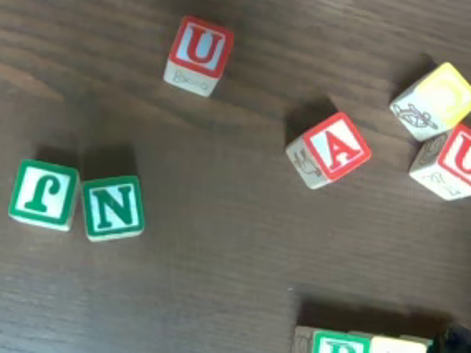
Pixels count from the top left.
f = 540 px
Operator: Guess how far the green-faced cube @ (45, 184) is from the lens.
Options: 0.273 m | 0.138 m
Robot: 0.273 m
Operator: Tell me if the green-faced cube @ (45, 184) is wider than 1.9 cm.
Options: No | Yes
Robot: Yes
